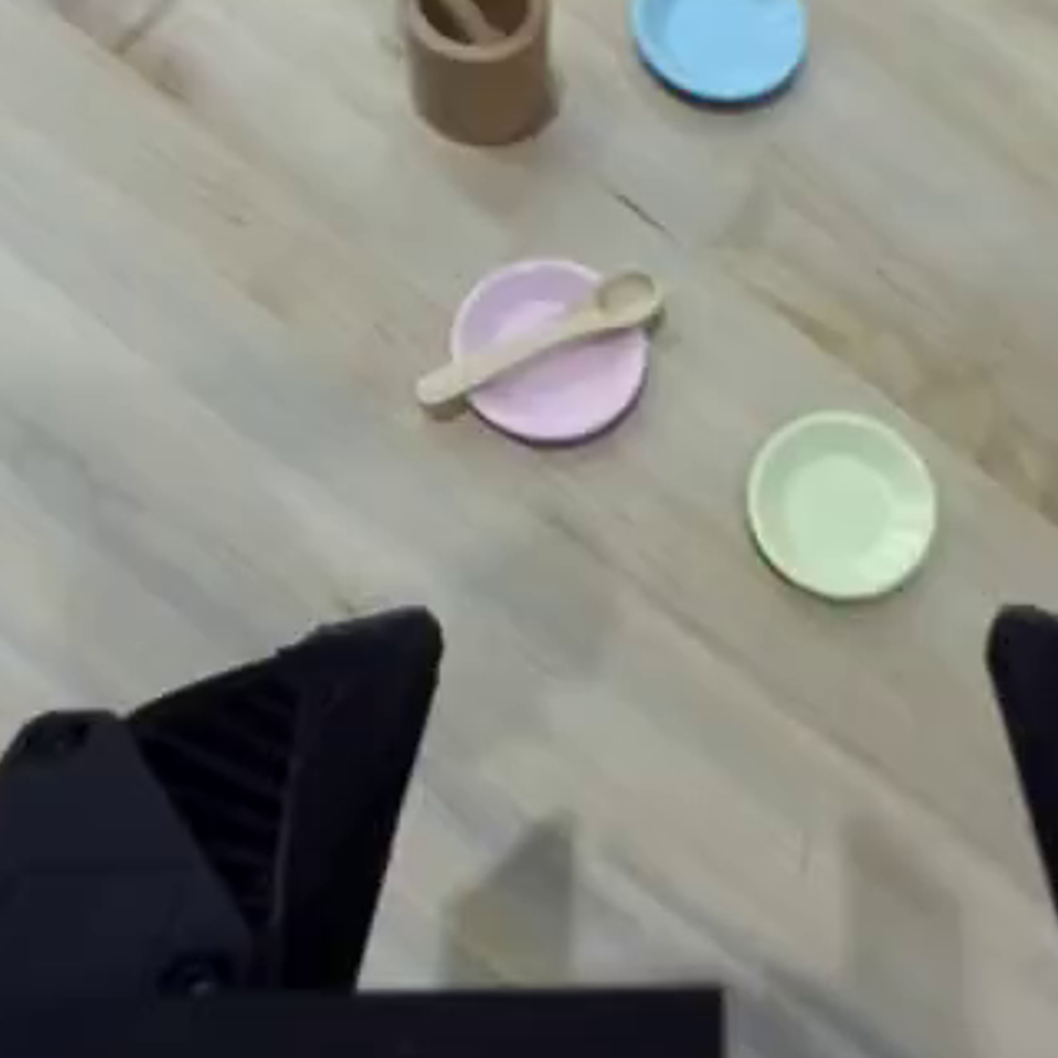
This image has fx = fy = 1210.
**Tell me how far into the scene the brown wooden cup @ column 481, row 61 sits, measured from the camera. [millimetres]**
469 mm.

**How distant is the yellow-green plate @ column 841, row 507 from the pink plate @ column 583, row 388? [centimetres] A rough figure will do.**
12 cm.

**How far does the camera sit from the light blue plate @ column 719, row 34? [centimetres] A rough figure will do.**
55 cm.

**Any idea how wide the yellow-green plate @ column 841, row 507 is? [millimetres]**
81 mm.

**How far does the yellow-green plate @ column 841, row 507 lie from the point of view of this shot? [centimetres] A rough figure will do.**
50 cm.

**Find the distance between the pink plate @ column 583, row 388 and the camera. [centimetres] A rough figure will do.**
49 cm.

